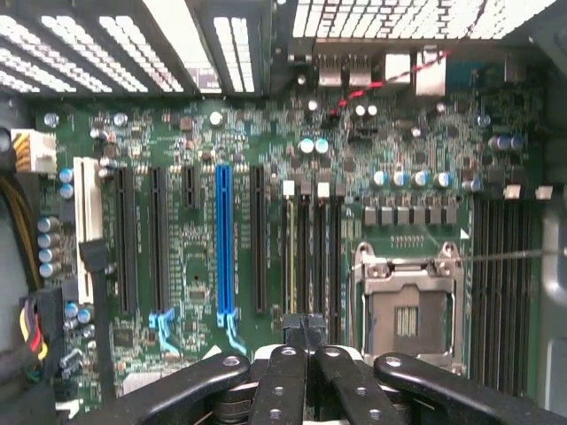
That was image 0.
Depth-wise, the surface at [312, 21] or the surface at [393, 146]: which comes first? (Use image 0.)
surface at [312, 21]
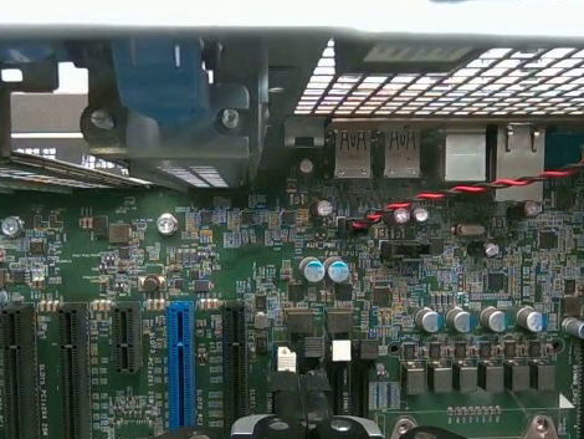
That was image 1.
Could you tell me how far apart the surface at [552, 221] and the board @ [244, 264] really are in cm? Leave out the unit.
12.5
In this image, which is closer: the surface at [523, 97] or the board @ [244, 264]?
surface at [523, 97]
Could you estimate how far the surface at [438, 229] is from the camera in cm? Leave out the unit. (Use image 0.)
22.7
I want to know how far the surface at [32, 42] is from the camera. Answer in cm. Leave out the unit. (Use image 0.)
13.8
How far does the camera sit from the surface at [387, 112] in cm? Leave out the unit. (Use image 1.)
15.4
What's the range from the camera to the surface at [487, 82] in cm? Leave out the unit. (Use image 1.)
12.0
